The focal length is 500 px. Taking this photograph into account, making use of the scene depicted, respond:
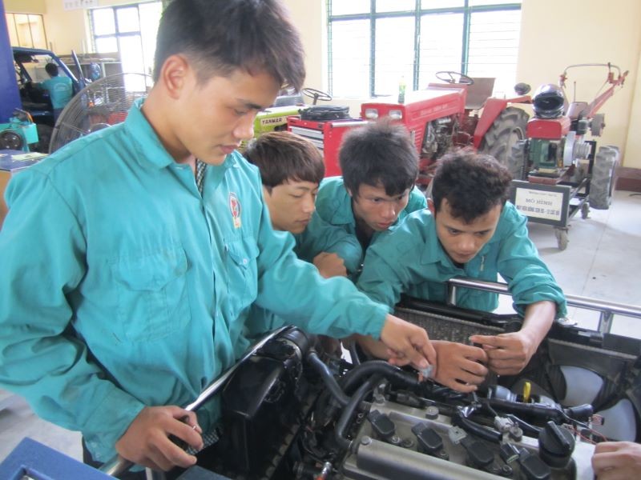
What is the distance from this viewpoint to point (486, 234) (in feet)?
4.95

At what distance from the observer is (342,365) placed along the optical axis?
1.41 metres

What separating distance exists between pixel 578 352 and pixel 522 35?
20.2ft

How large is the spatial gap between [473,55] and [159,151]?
23.6ft

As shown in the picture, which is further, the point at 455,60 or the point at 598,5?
the point at 455,60

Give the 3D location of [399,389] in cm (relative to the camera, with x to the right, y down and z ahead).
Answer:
(17, 33, 110)

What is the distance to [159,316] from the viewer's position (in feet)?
2.92

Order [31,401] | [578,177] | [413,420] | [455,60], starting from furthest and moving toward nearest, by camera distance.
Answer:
[455,60]
[578,177]
[413,420]
[31,401]

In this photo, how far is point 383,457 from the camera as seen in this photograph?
87cm

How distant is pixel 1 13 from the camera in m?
3.47

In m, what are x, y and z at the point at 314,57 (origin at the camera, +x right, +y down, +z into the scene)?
(-0.10, -3.09, 8.44)

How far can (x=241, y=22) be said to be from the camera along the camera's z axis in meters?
0.82

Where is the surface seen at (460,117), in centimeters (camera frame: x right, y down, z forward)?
(142, -125, 509)

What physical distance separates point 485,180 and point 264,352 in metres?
0.84

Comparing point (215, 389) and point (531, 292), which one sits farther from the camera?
point (531, 292)

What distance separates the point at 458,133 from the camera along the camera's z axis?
16.4 ft

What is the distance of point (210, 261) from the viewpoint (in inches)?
38.4

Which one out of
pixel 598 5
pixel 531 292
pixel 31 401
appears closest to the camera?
pixel 31 401

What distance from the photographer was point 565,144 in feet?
13.5

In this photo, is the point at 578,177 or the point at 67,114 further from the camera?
the point at 578,177

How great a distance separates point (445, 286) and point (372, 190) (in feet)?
1.32

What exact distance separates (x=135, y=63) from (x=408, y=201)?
10962 millimetres

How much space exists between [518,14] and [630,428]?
6767 millimetres
